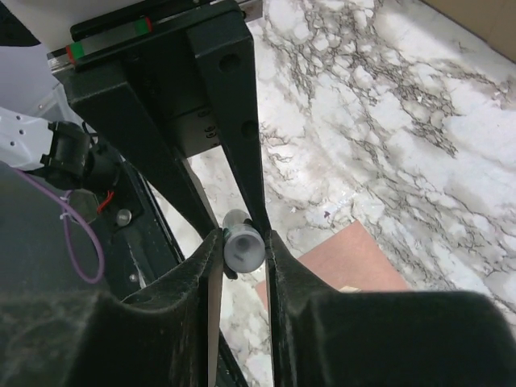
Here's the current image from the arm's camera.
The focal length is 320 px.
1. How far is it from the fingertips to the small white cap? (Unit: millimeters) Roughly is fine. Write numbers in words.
six millimetres
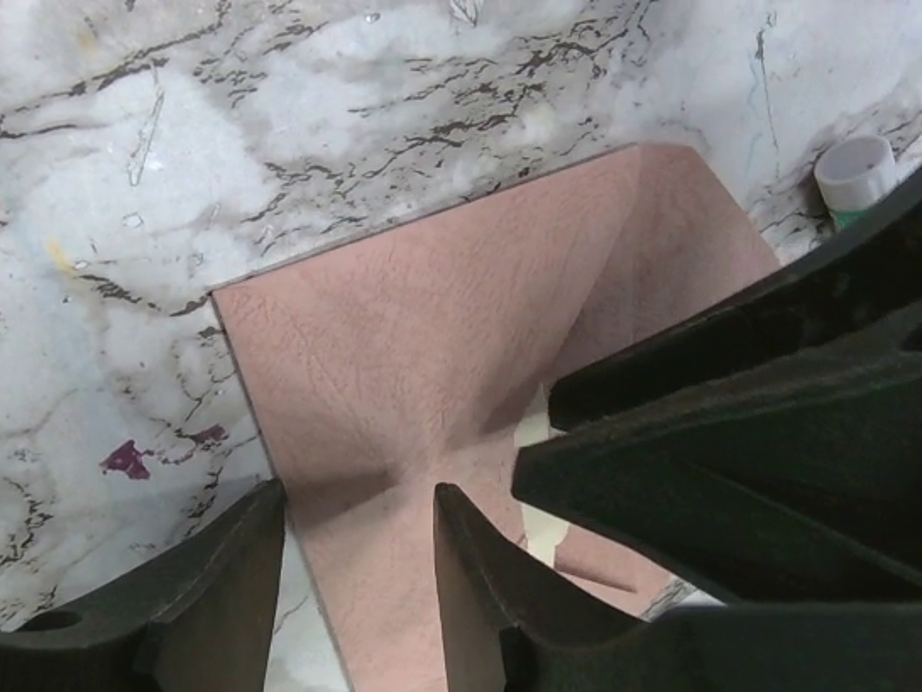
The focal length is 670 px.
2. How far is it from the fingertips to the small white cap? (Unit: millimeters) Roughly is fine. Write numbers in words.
one hundred ninety millimetres
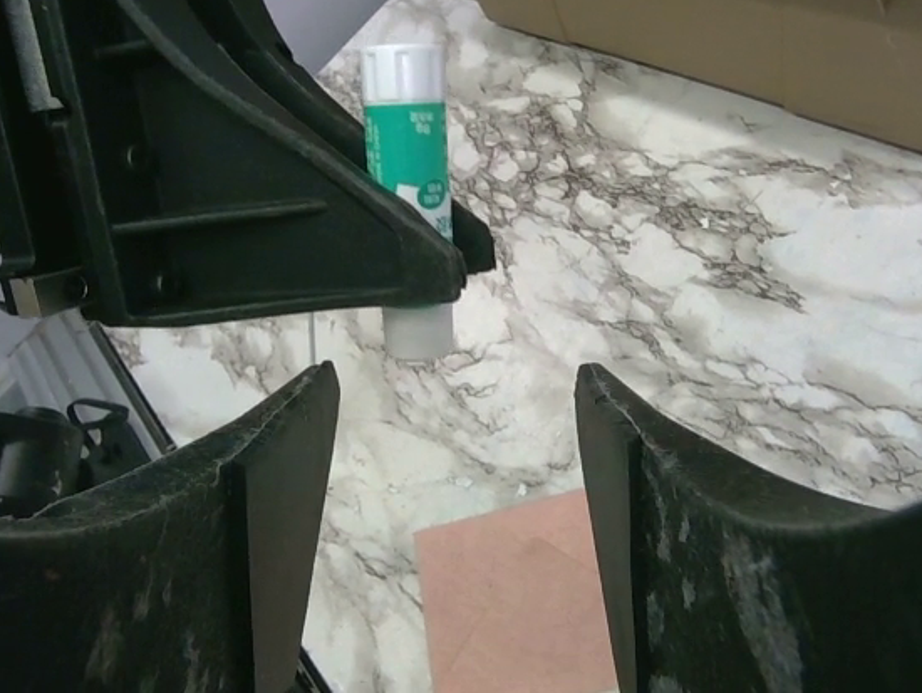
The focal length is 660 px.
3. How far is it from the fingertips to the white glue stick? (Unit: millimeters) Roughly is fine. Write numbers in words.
sixty-nine millimetres
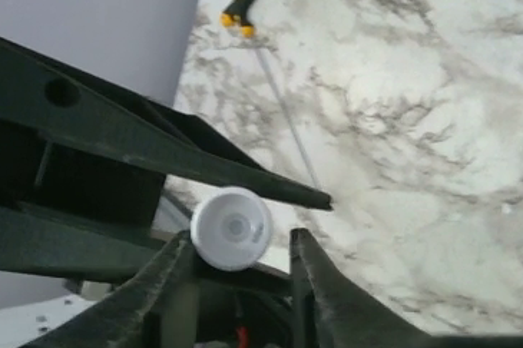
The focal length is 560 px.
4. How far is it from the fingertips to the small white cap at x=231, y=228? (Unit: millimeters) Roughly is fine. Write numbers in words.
sixteen millimetres
